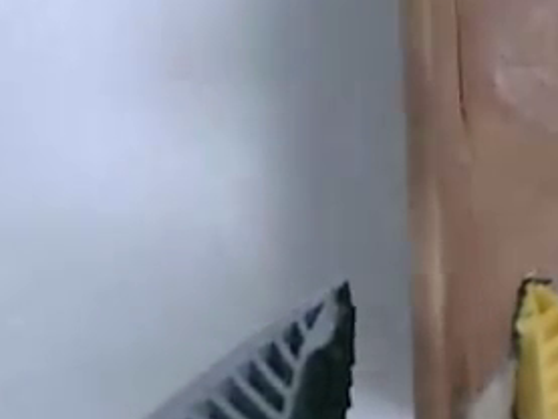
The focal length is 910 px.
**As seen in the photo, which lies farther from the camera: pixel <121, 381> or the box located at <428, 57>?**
pixel <121, 381>

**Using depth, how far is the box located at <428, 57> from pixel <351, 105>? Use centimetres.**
4.4

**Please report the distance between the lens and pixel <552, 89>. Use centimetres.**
14.6

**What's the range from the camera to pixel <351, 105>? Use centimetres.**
18.2

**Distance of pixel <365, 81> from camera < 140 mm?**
nope

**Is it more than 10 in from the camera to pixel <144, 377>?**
nope

